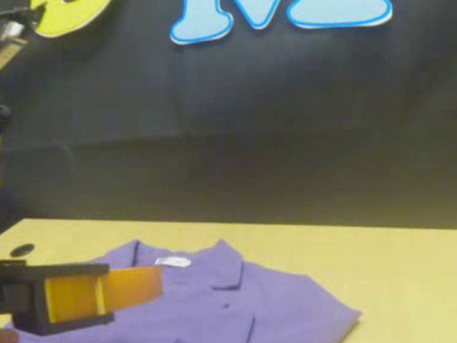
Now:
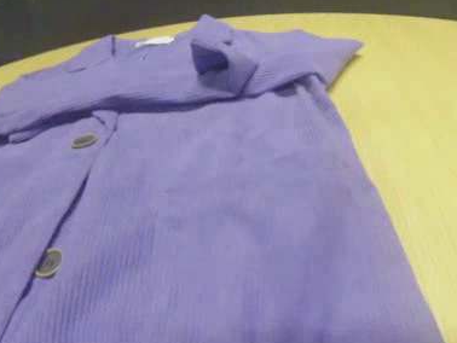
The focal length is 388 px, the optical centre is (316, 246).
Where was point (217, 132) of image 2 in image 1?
out of view
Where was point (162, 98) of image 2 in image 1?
out of view
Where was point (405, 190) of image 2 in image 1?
out of view
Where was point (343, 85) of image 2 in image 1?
out of view
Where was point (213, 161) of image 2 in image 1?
out of view
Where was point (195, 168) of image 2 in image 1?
out of view
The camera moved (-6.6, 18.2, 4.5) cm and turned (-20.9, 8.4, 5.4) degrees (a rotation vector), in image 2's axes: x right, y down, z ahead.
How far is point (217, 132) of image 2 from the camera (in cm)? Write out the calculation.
Match in image 1: out of view, so can't triangulate
Estimated depth ≈ 27.2 cm
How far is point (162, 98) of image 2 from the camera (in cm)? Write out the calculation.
Match in image 1: out of view, so can't triangulate
Estimated depth ≈ 29.2 cm
